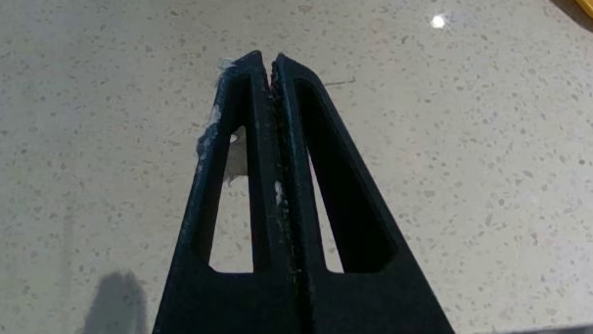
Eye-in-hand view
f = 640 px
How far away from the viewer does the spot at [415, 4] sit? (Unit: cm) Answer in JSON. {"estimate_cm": 42.1}
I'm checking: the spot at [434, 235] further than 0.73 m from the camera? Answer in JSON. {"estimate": false}
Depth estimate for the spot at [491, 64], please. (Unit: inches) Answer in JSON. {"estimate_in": 16.1}
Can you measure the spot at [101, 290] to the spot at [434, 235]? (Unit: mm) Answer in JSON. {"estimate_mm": 177}
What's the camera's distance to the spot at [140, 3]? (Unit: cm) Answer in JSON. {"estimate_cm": 39.3}
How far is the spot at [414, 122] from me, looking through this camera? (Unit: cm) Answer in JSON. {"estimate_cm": 38.1}
